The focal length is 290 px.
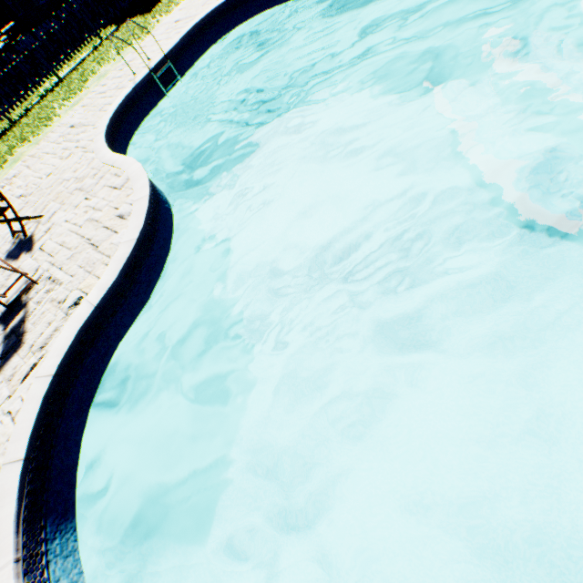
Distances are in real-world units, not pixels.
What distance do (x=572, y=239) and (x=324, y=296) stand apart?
4088mm

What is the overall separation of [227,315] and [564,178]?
664 cm

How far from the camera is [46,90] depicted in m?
11.8

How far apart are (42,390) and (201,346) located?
2.71 m

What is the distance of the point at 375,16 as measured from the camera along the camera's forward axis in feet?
26.2

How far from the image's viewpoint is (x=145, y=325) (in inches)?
188

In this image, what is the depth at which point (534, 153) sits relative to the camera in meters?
5.32

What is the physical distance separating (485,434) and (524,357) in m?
1.23

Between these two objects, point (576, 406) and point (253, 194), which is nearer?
point (576, 406)

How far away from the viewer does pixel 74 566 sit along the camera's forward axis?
3064 millimetres

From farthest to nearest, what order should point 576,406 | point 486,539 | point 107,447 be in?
point 107,447
point 576,406
point 486,539

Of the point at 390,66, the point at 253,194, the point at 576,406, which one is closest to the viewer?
the point at 576,406

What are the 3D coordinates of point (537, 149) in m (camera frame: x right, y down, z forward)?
(4.50, -2.59, 5.33)

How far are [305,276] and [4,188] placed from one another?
8602 millimetres

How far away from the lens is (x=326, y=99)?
8.91m

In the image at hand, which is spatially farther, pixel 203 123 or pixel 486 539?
pixel 203 123

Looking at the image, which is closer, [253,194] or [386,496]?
[386,496]

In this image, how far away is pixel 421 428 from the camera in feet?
13.7

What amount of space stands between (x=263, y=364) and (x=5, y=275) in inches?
200

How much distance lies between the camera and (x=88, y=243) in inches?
194

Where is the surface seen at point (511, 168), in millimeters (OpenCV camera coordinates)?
(4036, -2248, 5348)

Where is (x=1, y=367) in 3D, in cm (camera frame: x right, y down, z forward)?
(-414, 109, 416)

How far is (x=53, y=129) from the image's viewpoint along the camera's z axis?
346 inches
